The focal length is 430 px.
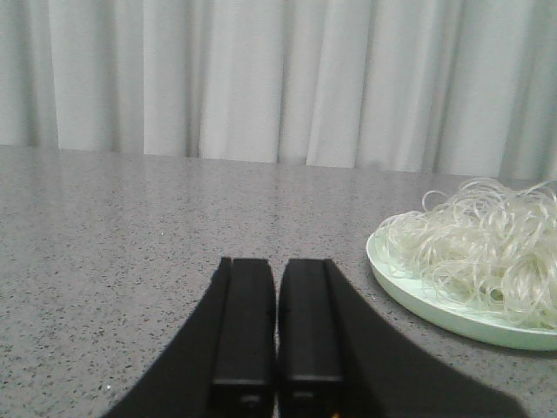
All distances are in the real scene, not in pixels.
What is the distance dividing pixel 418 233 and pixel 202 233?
0.202 meters

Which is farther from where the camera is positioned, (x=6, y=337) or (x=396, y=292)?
(x=396, y=292)

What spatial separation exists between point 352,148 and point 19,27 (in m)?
0.568

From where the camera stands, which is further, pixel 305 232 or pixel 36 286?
pixel 305 232

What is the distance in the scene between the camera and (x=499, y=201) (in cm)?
34.0

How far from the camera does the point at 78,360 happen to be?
0.789 ft

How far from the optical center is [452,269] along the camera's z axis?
32.0 cm

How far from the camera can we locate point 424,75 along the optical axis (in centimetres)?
66.7

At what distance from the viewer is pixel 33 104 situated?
0.724 m

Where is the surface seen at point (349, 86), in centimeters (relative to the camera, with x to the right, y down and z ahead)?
(11.2, -16.4, 68.2)

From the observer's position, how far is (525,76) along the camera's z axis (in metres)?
0.688

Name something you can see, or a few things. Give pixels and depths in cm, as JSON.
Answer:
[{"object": "vermicelli", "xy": [487, 248], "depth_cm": 31.2}, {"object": "plate", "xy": [409, 292], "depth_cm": 29.4}]

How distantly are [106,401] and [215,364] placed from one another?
17.4 centimetres

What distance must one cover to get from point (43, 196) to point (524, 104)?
0.726 m

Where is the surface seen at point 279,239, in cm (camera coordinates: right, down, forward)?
(0.1, 4.8, 41.8)

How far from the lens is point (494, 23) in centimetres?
65.9

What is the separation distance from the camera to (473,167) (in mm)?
723

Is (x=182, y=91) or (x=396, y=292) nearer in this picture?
(x=396, y=292)
